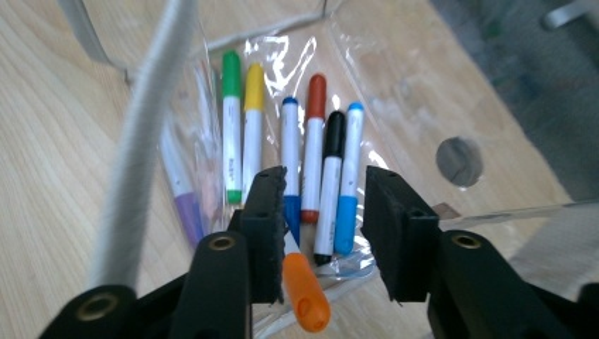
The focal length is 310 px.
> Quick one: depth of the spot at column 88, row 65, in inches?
10.4 in.
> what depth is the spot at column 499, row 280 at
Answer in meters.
0.058 m.
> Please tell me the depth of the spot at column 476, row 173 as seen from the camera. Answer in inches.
11.7 in.
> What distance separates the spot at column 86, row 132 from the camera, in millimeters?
250 mm.
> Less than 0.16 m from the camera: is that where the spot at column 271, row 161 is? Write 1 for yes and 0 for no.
0
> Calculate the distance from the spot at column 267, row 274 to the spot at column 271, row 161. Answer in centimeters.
19.4 cm.
